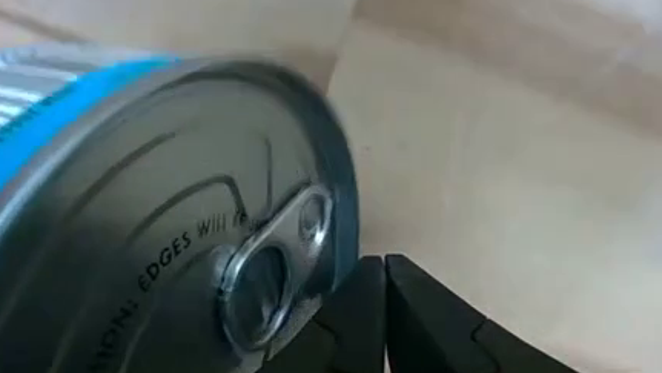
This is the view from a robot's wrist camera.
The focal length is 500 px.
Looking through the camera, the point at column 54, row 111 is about 2.8 inches away.
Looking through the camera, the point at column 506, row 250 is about 4.2 inches away.
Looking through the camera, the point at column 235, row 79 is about 3.4 inches away.
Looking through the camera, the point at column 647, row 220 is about 4.0 inches away.
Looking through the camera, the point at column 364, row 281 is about 3.5 inches away.
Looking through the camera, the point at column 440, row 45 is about 3.6 inches away.
